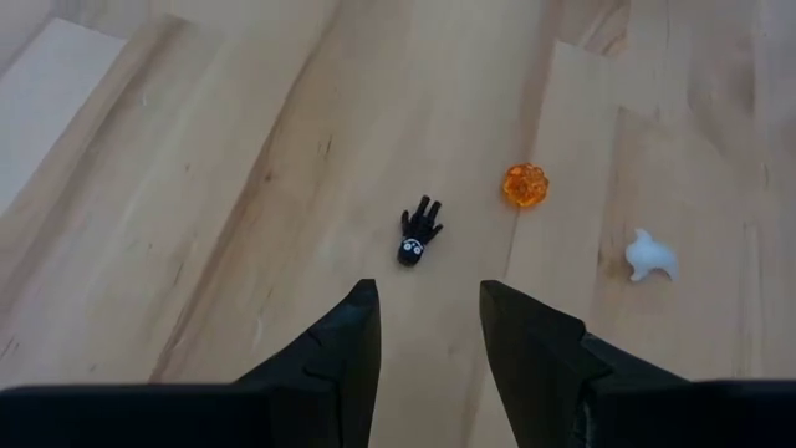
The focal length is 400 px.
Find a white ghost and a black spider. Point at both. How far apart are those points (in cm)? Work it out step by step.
White ghost: pixel (648, 254), depth: about 21.0 cm
Black spider: pixel (418, 228), depth: about 19.9 cm
Offset in the image plane: about 12.2 cm
Depth offset = 21.0 - 19.9 = 1.1 cm
Distance = sqrt(offset in the image plane^2 + depth offset^2) = sqrt(12.2^2 + 1.1^2) = 12.2 cm
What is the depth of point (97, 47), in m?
0.22
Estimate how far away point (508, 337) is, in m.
0.09
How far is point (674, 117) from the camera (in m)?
0.25
